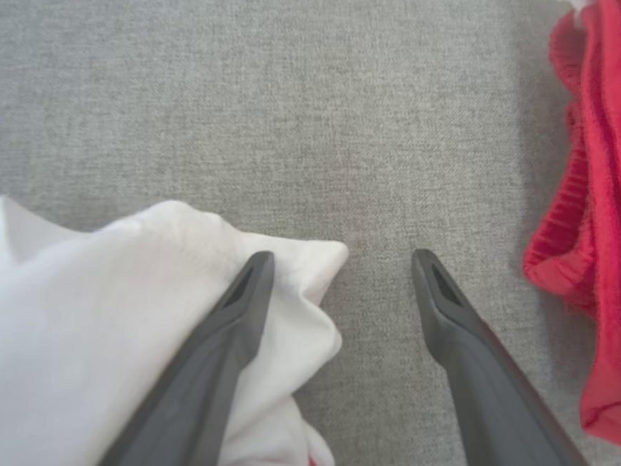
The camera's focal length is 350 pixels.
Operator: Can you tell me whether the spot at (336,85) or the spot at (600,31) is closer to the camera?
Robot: spot at (600,31)
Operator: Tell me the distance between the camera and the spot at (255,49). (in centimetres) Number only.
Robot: 12.5
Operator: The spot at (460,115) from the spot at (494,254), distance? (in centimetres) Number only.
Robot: 5.0
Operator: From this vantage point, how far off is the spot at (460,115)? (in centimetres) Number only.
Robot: 11.6
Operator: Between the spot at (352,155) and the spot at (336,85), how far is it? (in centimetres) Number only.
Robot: 2.6
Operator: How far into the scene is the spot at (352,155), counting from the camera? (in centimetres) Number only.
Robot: 11.5
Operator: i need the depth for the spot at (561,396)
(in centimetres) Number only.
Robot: 9.6
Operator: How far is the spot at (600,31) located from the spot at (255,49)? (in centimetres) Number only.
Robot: 10.4
